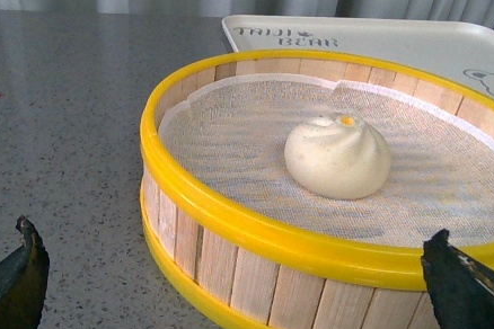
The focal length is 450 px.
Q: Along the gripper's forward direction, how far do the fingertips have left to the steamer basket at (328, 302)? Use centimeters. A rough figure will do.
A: 5 centimeters
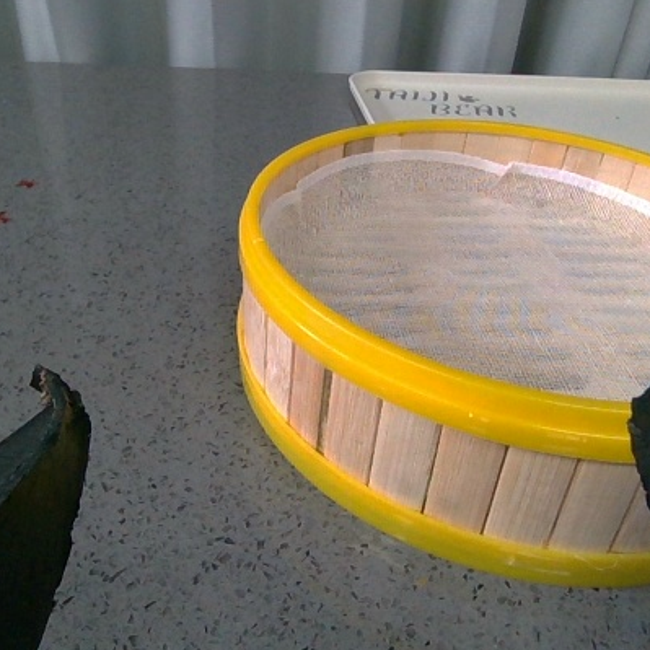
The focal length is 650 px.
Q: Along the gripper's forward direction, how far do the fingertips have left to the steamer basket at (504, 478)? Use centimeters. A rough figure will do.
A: 5 centimeters
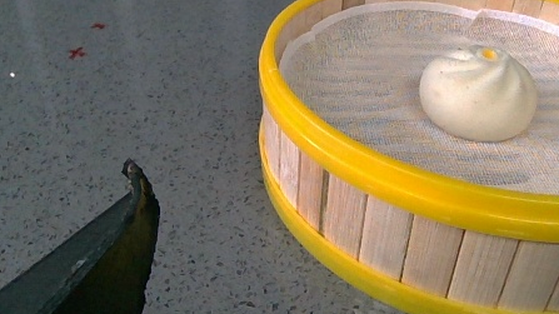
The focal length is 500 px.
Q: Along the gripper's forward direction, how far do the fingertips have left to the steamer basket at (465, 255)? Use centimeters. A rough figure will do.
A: 5 centimeters
